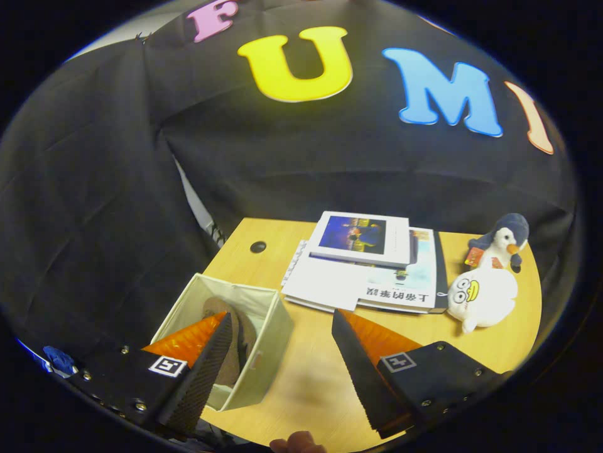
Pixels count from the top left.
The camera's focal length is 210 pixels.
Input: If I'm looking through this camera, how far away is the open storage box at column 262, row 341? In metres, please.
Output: approx. 0.261 m
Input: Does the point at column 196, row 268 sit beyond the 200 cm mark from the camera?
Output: no
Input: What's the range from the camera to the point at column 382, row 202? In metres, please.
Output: approx. 0.649 m
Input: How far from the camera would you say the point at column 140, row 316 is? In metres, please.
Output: approx. 0.643 m
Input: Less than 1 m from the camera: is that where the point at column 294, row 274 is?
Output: yes
